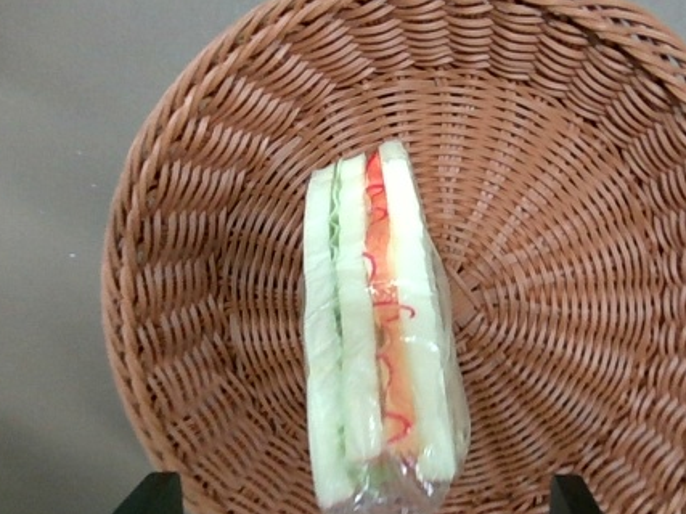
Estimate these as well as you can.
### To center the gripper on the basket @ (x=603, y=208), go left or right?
My answer: right.

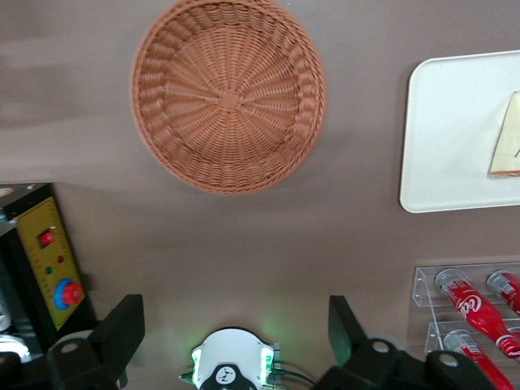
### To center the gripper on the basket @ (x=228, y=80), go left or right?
My answer: left.

